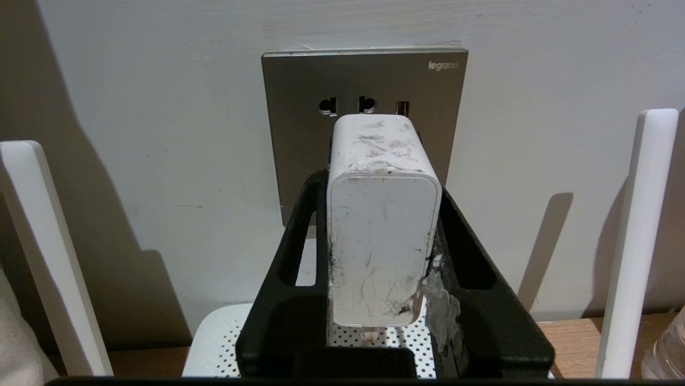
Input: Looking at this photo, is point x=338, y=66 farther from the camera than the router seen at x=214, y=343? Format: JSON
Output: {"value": false}
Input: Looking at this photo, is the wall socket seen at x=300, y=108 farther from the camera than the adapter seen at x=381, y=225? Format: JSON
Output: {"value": true}
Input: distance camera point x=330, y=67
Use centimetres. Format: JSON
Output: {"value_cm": 14.8}
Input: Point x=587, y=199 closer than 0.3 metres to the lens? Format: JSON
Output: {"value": true}
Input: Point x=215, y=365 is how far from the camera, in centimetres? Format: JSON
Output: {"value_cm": 19.9}
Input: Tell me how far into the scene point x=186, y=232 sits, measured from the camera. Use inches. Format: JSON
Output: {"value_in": 7.8}
